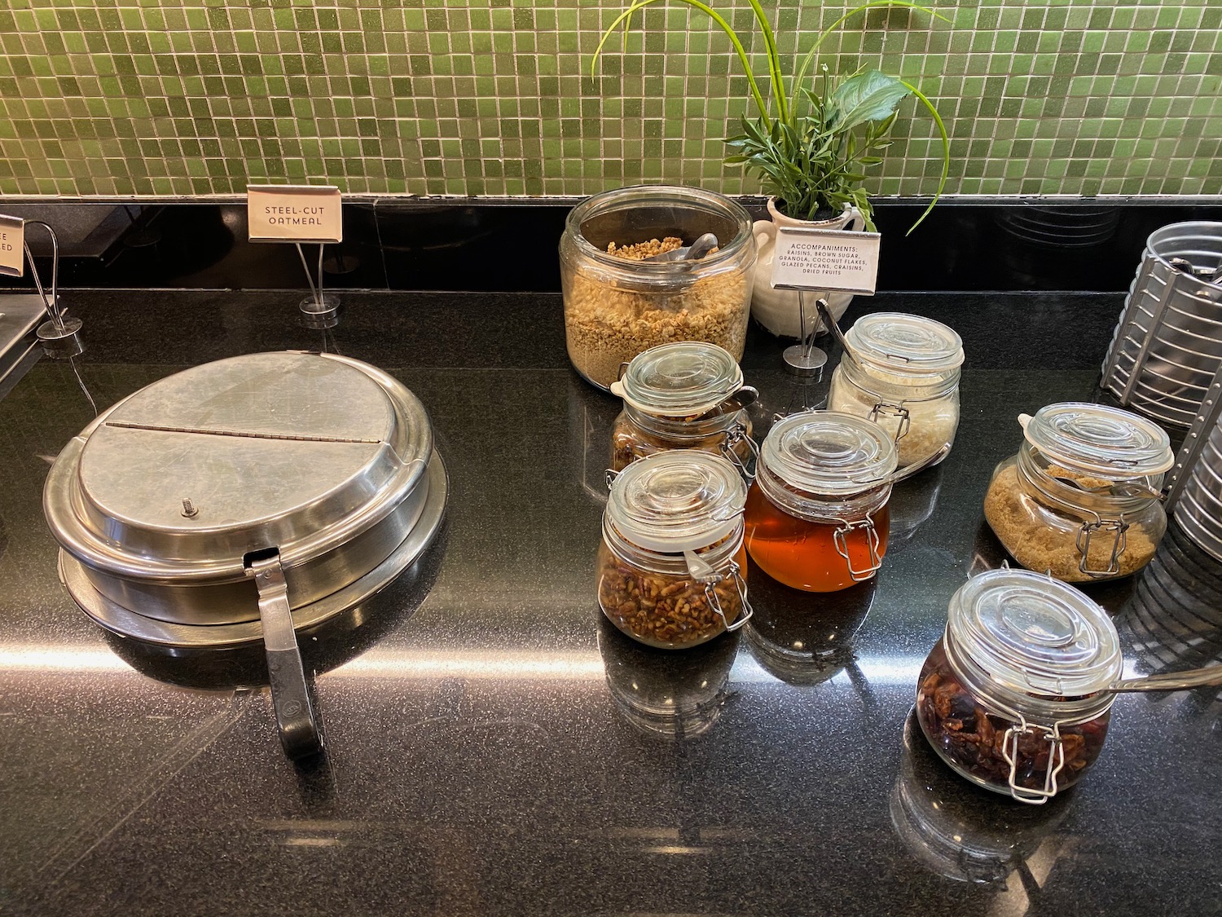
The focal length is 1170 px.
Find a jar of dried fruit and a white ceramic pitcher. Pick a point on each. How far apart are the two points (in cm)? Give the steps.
Jar of dried fruit: at (1019, 684), depth ≈ 63.4 cm
White ceramic pitcher: at (787, 300), depth ≈ 103.7 cm
Offset across the image ≈ 27.0 cm
Depth offset = 103.7 − 63.4 = 40.3 cm
Total distance = √(offset across the image² + depth offset²) = √(27.0² + 40.3²) = 48.5 cm
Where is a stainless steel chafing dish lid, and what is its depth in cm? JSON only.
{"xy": [239, 469], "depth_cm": 81.7}
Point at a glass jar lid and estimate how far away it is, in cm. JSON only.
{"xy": [1034, 633], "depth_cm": 65.1}
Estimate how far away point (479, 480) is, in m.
0.916
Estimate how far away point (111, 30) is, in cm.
104.1
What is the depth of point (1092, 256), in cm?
111.4
